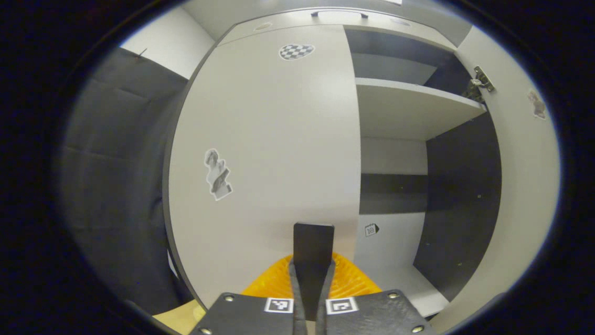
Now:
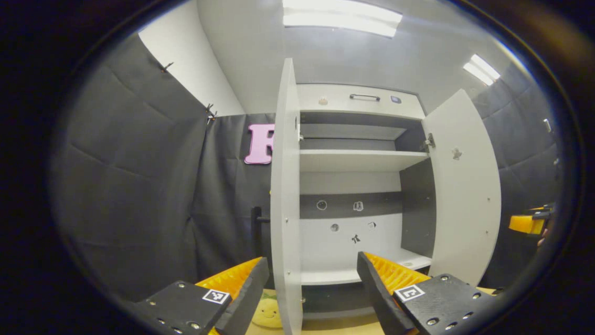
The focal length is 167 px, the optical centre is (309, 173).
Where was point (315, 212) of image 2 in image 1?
hidden
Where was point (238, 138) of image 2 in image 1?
hidden
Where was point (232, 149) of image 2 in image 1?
hidden
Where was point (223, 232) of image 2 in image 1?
hidden
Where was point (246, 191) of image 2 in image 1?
hidden
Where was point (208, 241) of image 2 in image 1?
hidden
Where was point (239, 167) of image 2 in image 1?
hidden
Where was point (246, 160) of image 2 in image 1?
hidden
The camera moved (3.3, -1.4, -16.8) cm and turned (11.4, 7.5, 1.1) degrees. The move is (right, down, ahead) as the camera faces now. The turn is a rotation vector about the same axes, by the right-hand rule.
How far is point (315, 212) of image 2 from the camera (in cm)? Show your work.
In image 1: hidden, so can't triangulate
Depth by eye: about 62.8 cm
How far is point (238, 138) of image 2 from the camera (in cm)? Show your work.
In image 1: hidden, so can't triangulate
Depth by eye: about 103.6 cm
